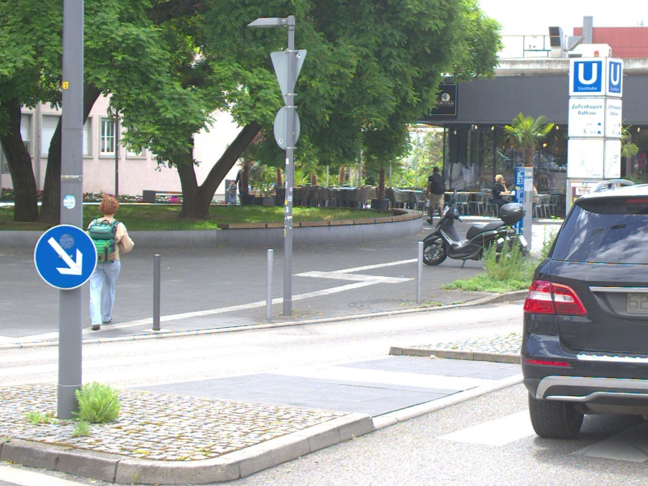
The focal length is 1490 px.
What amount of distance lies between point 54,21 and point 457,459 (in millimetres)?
17848

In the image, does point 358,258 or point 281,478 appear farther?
point 358,258

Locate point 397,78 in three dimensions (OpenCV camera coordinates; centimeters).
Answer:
(149, -332, 3015)

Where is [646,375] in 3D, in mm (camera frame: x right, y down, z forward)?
(1887, 766, 8647)

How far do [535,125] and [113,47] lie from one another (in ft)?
72.6

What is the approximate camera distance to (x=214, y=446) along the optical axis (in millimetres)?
9060

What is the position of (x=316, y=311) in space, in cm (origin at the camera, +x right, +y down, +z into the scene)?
(-11, 97, 2113)

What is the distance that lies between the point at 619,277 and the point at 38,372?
692 cm

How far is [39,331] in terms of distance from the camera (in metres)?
17.5

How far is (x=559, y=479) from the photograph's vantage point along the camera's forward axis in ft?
28.6

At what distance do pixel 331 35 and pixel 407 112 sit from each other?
3.15m

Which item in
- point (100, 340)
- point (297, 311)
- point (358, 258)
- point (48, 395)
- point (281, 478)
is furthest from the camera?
point (358, 258)

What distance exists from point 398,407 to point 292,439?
8.04 ft

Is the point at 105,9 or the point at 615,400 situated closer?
the point at 615,400

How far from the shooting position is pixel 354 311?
70.0ft

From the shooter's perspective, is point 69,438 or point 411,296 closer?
point 69,438

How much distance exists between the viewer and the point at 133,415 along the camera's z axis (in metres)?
10.1

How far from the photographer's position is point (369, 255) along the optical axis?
30.5 metres

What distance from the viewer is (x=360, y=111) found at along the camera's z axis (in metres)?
30.3

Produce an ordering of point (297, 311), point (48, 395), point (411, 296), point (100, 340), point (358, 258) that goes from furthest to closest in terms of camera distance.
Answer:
point (358, 258) > point (411, 296) > point (297, 311) > point (100, 340) > point (48, 395)

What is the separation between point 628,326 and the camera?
29.0 ft

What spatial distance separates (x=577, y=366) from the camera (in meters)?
8.88

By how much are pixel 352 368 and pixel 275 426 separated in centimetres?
464
